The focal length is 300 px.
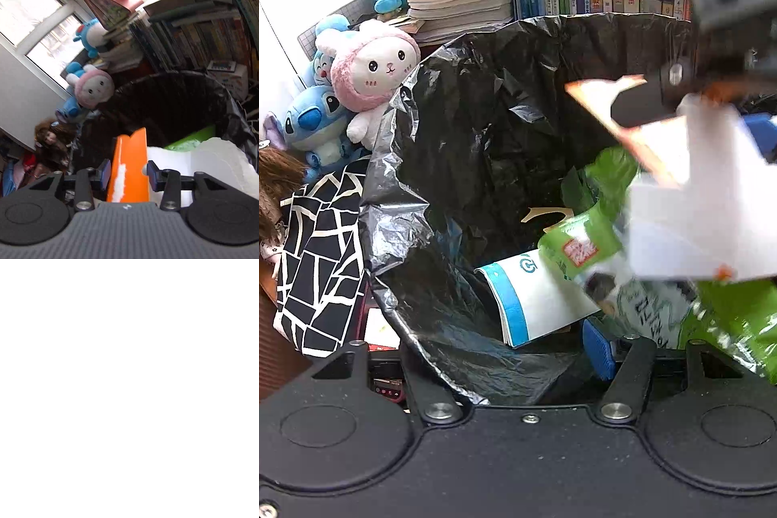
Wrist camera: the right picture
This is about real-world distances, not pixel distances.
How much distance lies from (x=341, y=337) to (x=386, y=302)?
1.094ft

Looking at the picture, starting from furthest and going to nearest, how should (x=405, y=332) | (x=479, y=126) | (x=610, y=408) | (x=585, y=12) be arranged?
(x=585, y=12), (x=479, y=126), (x=405, y=332), (x=610, y=408)

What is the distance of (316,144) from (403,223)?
512 millimetres

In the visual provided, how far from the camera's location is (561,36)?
19.6cm

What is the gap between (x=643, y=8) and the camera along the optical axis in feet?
1.035

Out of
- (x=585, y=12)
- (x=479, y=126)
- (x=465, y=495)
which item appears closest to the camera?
(x=465, y=495)

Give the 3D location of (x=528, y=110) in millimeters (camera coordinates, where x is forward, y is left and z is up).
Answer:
(233, -8, 125)

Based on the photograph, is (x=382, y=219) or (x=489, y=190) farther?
(x=489, y=190)

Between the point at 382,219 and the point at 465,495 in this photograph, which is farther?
the point at 382,219

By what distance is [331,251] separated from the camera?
1.337 feet

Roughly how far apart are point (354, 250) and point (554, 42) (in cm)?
37.4

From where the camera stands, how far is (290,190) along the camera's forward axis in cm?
41.3

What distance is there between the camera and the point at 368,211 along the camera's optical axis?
10.7 cm

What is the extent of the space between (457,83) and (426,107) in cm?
4.3

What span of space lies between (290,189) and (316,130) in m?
0.115

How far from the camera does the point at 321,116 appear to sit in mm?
409

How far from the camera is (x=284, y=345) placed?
391 mm

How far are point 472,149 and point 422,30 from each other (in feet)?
1.358

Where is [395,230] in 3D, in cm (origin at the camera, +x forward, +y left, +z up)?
(10.5, 4.5, 1.0)

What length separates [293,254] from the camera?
16.50 inches

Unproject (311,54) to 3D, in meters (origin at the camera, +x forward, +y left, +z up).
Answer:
(0.421, 0.459, 0.440)

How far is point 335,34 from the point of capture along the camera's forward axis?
1.132 ft

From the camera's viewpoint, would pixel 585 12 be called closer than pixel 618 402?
No
